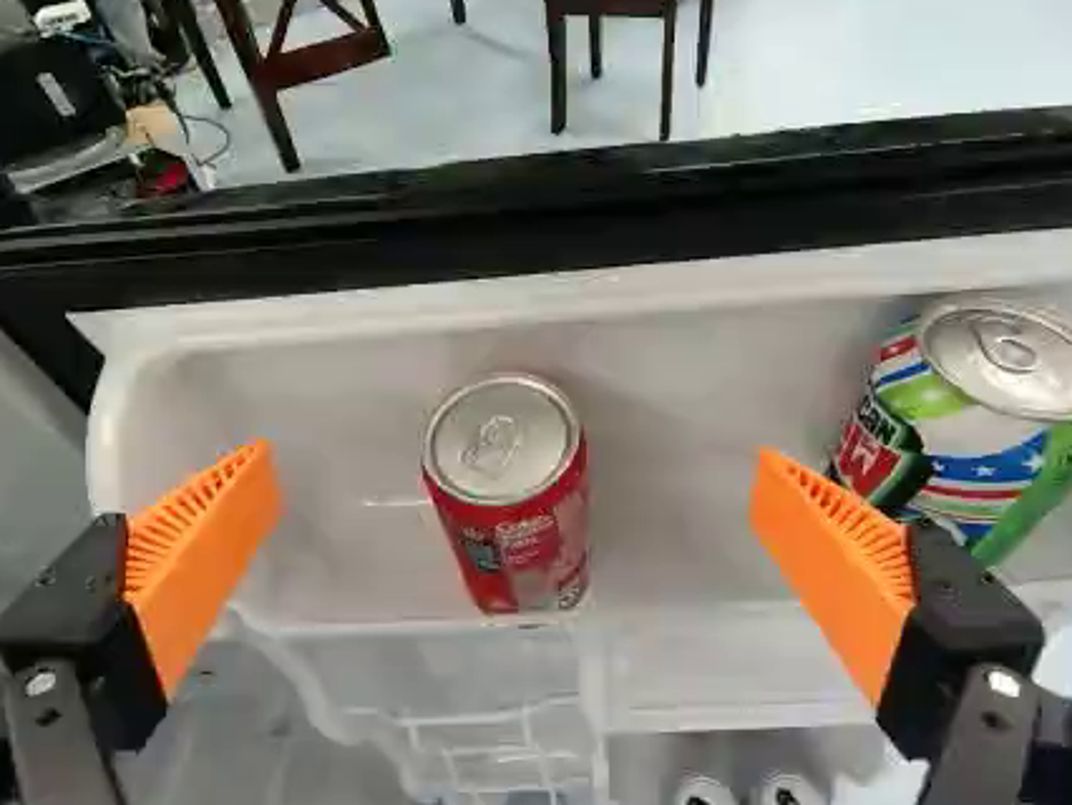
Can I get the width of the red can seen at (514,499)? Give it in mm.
approximately 53 mm

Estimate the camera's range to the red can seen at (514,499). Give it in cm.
approximately 18.5 cm

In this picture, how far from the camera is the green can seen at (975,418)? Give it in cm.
approximately 17.4 cm

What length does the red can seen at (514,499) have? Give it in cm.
approximately 9.4 cm

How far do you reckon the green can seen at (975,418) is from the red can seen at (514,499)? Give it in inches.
approximately 5.4 in

